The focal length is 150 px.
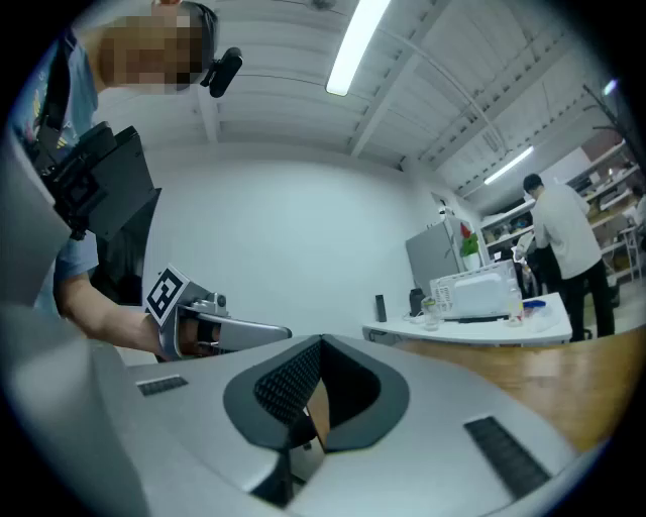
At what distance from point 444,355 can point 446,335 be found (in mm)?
160

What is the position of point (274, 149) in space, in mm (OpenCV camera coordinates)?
(-531, -1199, 1448)

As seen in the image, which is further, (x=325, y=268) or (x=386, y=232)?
(x=386, y=232)

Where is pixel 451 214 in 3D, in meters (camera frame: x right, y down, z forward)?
(1.787, -0.589, 1.674)

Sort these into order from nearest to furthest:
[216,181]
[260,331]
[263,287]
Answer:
1. [260,331]
2. [263,287]
3. [216,181]

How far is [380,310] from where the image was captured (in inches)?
44.74

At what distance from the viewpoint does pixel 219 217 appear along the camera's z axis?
42.93 inches

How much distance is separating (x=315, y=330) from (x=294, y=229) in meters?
0.807

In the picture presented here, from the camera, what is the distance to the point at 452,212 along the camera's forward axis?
1.705 m

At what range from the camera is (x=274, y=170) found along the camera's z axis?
1.363 metres

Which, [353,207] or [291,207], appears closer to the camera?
[291,207]

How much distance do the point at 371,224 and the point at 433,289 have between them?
0.879 metres

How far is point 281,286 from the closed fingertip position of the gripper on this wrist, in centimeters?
102.3

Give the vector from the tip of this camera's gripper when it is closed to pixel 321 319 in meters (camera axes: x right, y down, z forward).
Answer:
(0.006, 0.409, 0.973)

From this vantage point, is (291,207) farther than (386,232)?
No

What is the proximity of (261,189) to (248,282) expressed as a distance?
0.837 m

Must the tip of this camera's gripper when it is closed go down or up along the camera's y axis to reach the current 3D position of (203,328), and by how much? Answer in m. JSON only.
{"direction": "down", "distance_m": 0.027}

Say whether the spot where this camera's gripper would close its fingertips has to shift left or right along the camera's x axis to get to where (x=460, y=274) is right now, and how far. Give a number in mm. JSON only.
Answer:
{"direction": "right", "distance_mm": 739}

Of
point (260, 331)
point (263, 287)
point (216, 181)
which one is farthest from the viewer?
point (216, 181)

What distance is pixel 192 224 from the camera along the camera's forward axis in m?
1.009

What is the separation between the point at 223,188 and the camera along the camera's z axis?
3.833 ft

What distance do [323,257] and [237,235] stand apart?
27.76 inches

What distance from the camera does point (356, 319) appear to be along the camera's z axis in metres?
1.151

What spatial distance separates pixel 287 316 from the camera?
1023mm

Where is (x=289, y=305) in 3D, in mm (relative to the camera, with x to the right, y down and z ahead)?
(-233, 345, 1049)

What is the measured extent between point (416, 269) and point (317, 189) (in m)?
1.275

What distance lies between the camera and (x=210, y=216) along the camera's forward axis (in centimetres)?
107.1
